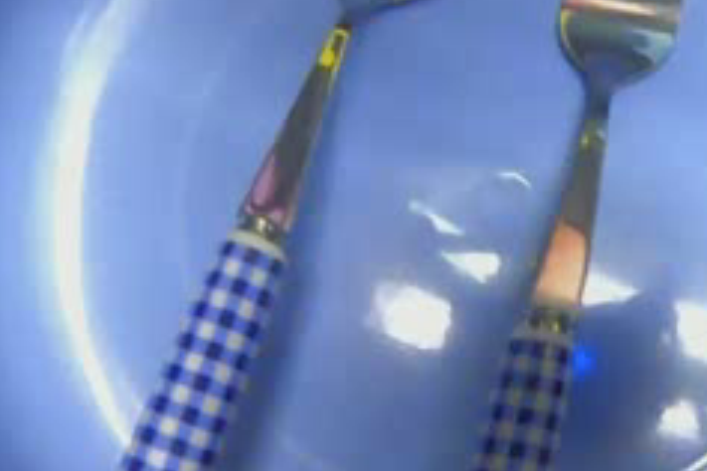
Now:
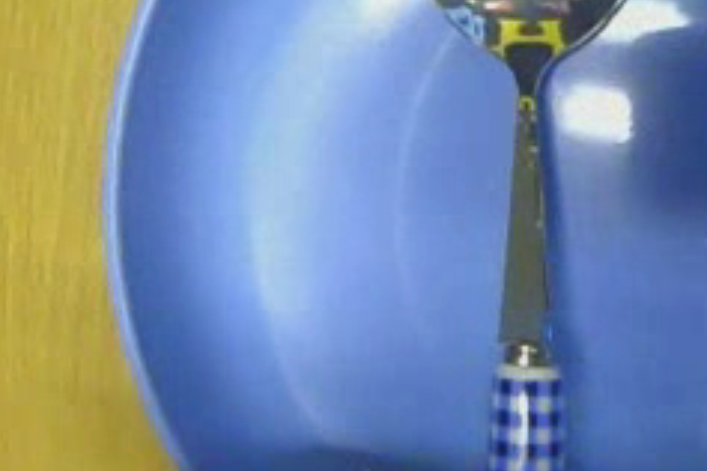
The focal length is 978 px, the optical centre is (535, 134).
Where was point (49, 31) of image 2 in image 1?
out of view
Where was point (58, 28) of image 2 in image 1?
out of view
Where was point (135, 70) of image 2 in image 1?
out of view
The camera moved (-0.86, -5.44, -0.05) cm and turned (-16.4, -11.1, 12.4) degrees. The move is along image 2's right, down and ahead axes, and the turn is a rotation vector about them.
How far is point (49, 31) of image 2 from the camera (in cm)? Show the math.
Match in image 1: out of view, so can't triangulate
Depth by eye ≈ 18.3 cm
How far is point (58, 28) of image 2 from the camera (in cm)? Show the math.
Match in image 1: out of view, so can't triangulate
Depth by eye ≈ 18.2 cm
